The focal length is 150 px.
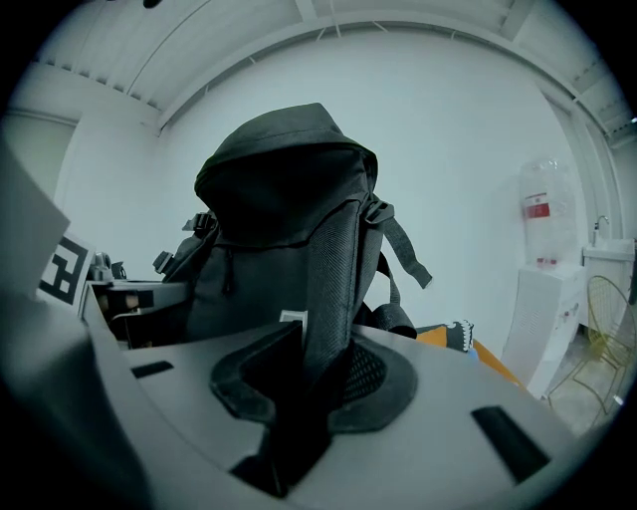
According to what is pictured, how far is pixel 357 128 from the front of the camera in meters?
0.578

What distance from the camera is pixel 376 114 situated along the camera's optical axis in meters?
0.547

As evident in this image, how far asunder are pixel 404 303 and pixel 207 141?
1587 millimetres

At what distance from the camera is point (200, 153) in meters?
0.834

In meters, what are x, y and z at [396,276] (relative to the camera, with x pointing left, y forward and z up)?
(-0.319, 0.574, -0.111)

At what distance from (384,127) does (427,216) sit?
17.81 inches

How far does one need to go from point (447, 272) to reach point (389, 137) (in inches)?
25.07

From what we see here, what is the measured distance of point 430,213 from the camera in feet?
1.726

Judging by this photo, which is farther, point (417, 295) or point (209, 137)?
point (209, 137)

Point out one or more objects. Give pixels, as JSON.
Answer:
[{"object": "backpack", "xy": [289, 220]}]

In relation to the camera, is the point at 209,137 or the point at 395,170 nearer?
the point at 395,170

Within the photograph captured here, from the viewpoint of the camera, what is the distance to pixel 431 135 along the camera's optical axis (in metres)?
0.492

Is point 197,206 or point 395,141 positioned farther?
point 197,206

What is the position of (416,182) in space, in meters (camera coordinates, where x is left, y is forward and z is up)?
(-0.406, 0.533, 0.278)

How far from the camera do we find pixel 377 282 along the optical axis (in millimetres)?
595

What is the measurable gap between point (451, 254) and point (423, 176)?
1.137ft

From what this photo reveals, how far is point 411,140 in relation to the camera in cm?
52.1

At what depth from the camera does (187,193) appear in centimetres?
87.2
